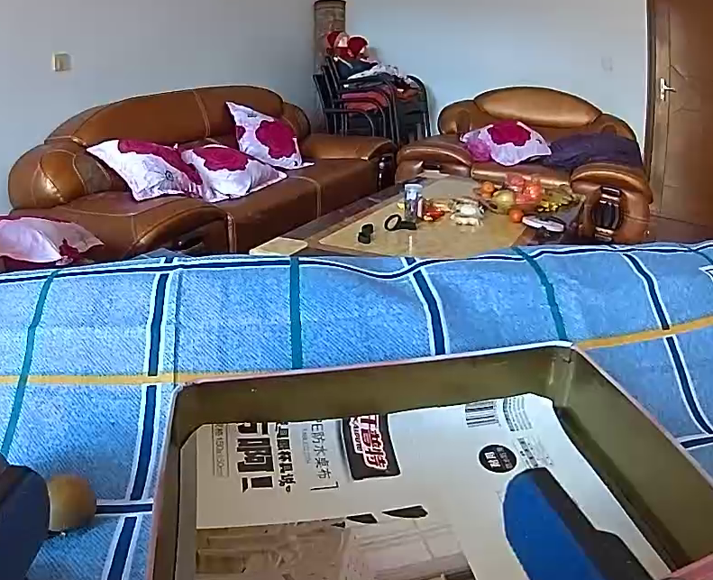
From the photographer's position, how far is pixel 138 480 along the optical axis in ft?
0.781

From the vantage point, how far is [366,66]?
377.8cm

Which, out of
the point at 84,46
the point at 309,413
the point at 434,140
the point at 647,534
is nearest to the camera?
the point at 647,534

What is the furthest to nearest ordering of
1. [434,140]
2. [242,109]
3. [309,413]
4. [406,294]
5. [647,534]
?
[434,140]
[242,109]
[406,294]
[309,413]
[647,534]

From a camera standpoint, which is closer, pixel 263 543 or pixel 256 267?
pixel 263 543

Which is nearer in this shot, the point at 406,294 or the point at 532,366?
the point at 532,366

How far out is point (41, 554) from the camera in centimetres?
18.6

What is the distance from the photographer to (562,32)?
3.580 meters

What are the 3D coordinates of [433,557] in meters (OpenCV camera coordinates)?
(0.033, 0.105, 0.201)

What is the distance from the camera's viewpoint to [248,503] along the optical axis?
22.5 cm

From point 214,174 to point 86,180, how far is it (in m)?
0.568

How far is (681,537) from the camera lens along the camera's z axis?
0.184 meters

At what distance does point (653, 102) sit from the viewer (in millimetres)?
3504

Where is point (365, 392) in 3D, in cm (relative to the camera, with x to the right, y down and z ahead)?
(0.5, 4.9, 26.2)

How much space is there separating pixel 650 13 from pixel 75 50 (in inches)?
148.64

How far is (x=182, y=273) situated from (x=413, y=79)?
408.0 centimetres

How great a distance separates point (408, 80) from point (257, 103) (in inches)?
51.34

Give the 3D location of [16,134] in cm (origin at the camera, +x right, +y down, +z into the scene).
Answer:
(-151.7, -73.2, 210.7)

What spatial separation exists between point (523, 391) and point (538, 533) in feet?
0.655

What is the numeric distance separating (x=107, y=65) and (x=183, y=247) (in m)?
1.344

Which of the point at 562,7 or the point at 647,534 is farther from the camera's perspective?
the point at 562,7

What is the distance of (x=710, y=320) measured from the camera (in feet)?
1.041

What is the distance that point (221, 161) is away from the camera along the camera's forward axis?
2.453m
